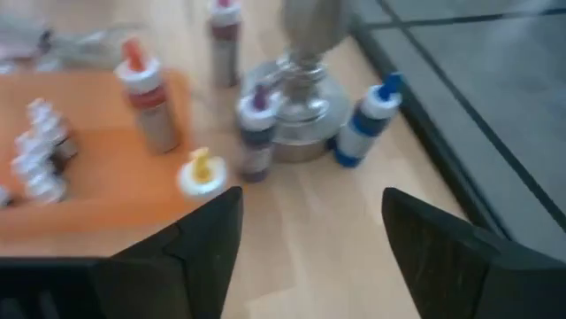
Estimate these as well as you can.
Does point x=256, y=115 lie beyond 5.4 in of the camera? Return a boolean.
true
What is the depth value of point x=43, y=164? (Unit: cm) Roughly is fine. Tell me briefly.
The range from the camera to point x=43, y=164 is 24 cm.
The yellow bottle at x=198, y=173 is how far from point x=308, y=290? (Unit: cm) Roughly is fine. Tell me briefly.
The segment joining point x=308, y=290 and the yellow bottle at x=198, y=173 has a length of 15 cm.
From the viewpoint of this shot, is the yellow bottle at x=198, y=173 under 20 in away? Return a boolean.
true
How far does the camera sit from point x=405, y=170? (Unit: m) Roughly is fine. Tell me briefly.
Looking through the camera, point x=405, y=170 is about 0.33 m away.
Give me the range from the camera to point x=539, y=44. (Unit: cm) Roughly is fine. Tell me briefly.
Point x=539, y=44 has a depth from the camera of 204 cm.
